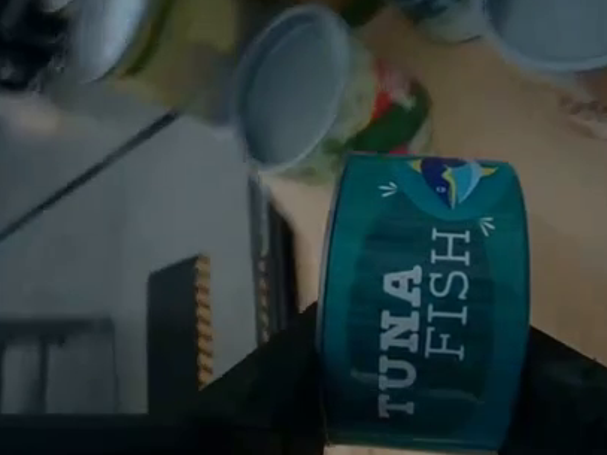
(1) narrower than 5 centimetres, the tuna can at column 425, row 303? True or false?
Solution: true
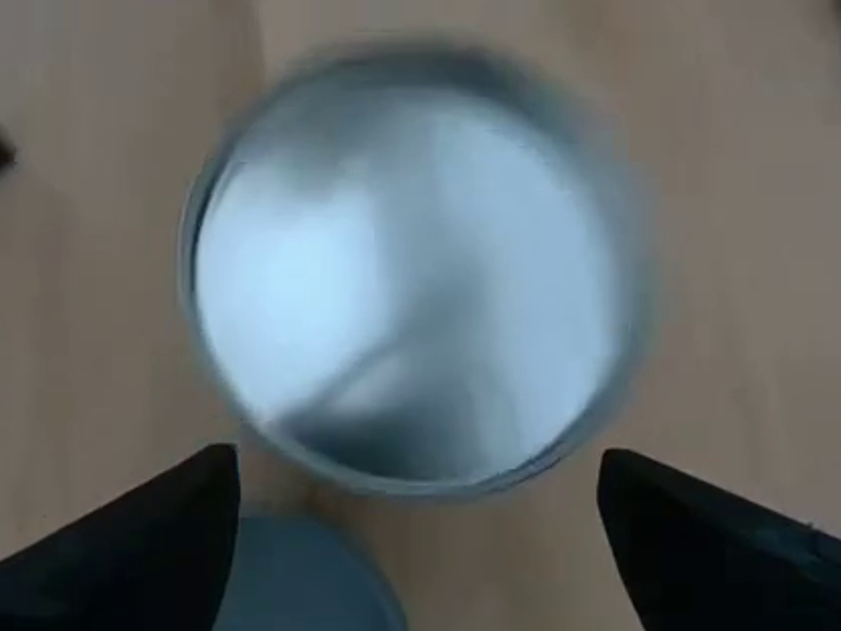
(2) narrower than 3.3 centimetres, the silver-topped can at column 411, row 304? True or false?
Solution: false
